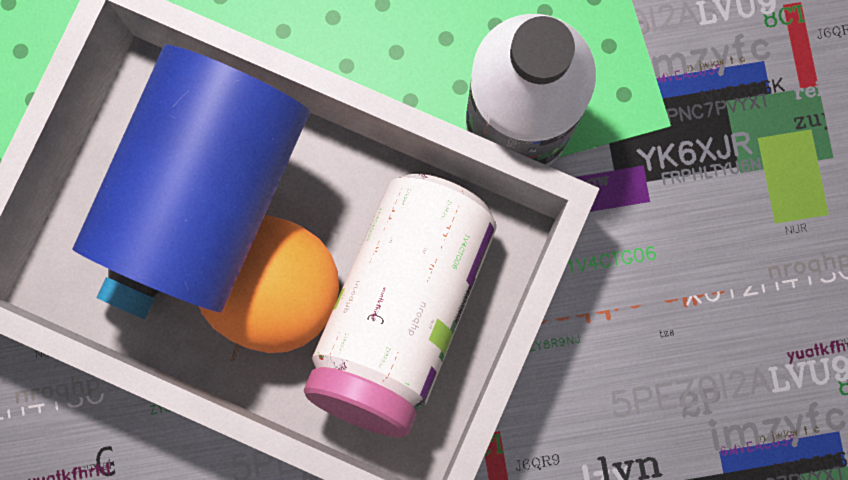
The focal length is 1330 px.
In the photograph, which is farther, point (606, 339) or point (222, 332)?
point (606, 339)

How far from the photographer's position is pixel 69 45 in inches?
28.58

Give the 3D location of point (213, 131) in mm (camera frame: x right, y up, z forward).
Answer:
(-101, 52, 637)

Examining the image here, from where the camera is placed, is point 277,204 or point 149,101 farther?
point 277,204

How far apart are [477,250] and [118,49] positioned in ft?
0.806

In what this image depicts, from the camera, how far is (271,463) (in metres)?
0.774

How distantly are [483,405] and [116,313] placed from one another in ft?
0.752

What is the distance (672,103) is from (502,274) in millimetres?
146

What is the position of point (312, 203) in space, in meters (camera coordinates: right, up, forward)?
(-0.066, 0.022, 0.788)

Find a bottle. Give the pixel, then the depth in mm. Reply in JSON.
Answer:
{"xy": [530, 86], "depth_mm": 649}

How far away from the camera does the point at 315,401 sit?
72.1 cm

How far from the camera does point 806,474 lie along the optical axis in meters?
0.773

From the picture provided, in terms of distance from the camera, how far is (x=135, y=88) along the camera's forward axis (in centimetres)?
79.7

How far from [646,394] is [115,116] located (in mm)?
354

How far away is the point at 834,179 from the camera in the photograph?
31.30 inches

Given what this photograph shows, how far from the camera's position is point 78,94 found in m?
0.751

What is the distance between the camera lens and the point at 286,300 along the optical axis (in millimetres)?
706
